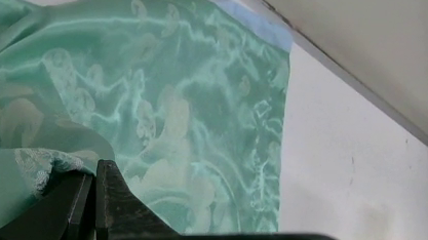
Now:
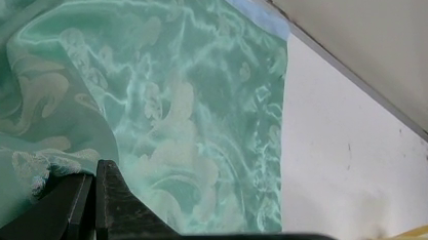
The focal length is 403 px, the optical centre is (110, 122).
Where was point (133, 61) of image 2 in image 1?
[125, 79]
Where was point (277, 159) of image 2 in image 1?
[276, 177]
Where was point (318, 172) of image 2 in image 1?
[319, 188]
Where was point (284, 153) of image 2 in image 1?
[284, 170]
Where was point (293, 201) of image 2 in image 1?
[292, 219]
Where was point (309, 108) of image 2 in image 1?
[311, 121]
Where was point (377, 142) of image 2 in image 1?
[382, 153]
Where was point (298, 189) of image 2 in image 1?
[297, 206]
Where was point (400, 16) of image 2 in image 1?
[409, 26]
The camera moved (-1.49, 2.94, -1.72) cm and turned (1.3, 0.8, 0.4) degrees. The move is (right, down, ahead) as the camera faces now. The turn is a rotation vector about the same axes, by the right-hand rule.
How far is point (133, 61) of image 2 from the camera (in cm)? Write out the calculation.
Same point in image 1: (125, 79)
Lens distortion: small
Without the rotation = (125, 79) rotated by (-1.3, -0.8, -0.4) degrees = (119, 88)
Parallax in y = 88 - 61 = 27 px
Pixels from centre = 88 - 122 = -34 px
Depth = (focal length * move down - pixels from centre * move ahead) / parallax = (403 * 2.94 - (-34) * (-1.72)) / 27 = (1184.82 - 58.48) / 27 = 1126.34 / 27 = 41.7 cm
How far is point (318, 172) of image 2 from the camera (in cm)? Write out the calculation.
Same point in image 1: (319, 188)
Lens distortion: small
Without the rotation = (319, 188) rotated by (-1.3, -0.8, -0.4) degrees = (313, 195)
Parallax in y = 195 - 172 = 23 px
Pixels from centre = 195 - 122 = 73 px
Depth = (focal length * move down - pixels from centre * move ahead) / parallax = (403 * 2.94 - 73 * (-1.72)) / 23 = (1184.82 - (-125.56)) / 23 = 1310.38 / 23 = 57.0 cm
